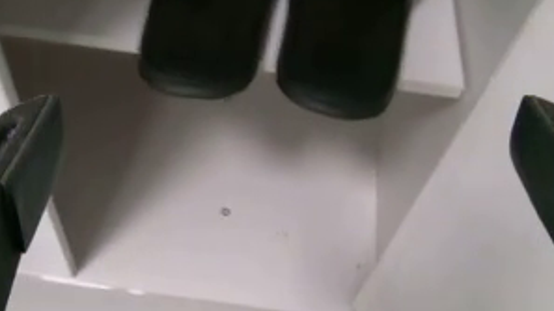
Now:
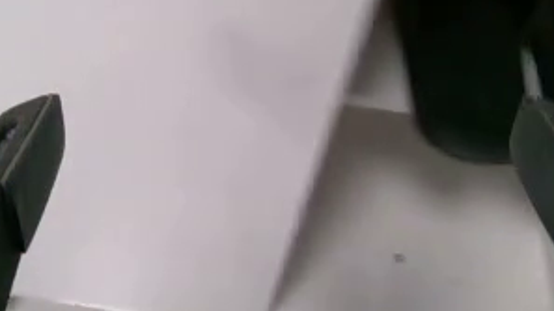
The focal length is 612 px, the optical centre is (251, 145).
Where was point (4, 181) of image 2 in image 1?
on the gripper
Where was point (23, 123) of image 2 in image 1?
on the gripper
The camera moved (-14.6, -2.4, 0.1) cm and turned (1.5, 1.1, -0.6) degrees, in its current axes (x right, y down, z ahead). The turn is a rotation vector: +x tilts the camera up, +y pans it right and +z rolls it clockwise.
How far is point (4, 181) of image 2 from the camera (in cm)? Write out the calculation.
Match in image 1: it moves with the camera, so can't triangulate
Depth ≈ 9.9 cm
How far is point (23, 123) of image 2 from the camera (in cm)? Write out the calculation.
Match in image 1: it moves with the camera, so can't triangulate
Depth ≈ 11.3 cm
